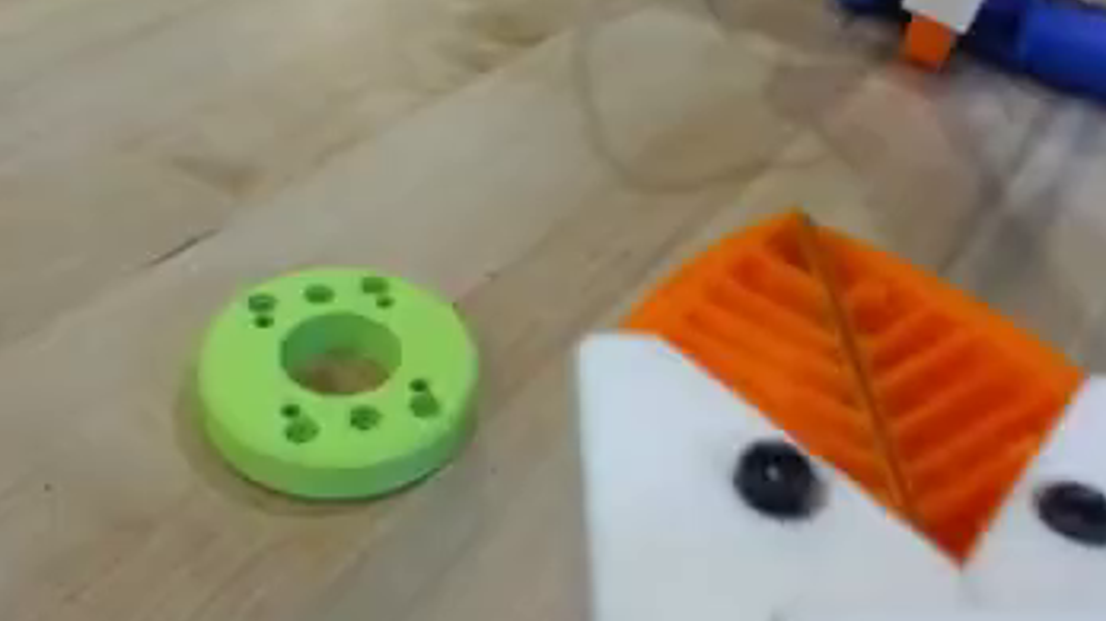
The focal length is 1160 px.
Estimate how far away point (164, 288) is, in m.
0.413
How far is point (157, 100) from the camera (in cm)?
51.0
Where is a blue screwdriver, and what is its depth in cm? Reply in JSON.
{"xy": [1091, 49], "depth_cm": 58.8}
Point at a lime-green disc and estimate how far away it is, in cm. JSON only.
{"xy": [333, 380], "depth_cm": 38.1}
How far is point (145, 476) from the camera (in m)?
0.347
